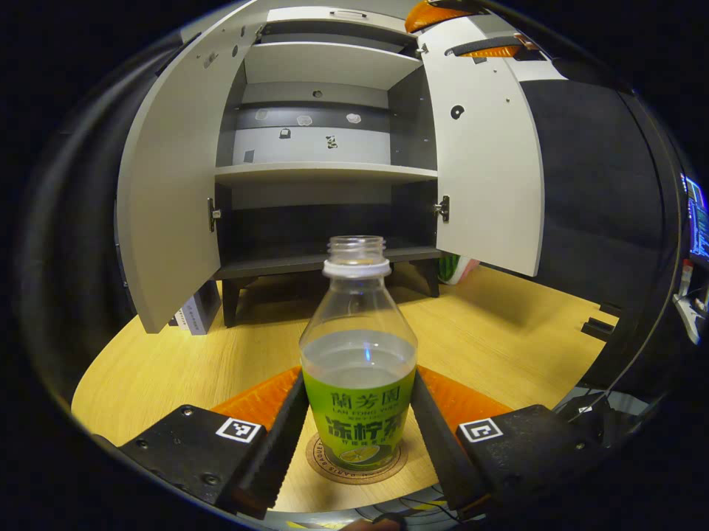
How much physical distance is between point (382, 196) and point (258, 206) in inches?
13.96

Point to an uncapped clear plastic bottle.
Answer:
(360,368)

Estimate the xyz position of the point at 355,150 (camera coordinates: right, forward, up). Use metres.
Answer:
(0.001, 0.641, 0.399)

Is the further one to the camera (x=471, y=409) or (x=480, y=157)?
(x=480, y=157)

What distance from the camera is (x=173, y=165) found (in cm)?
16.7

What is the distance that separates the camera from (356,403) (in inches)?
3.66

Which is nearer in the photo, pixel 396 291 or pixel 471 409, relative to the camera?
pixel 471 409

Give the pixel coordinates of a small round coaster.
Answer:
[320,461]

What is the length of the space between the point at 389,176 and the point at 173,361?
58.0 cm

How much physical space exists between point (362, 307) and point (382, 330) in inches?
0.61

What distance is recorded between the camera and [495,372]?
0.835 feet

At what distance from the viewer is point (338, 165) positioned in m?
0.383

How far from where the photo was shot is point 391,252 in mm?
468

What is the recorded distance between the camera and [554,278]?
770 millimetres

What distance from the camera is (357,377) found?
0.094 metres

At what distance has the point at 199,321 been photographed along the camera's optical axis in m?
0.349

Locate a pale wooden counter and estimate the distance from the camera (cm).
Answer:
(198, 368), 26.3 cm

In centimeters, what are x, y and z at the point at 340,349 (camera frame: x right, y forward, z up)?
(-0.6, 9.9, -4.3)

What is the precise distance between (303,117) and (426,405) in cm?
76.9
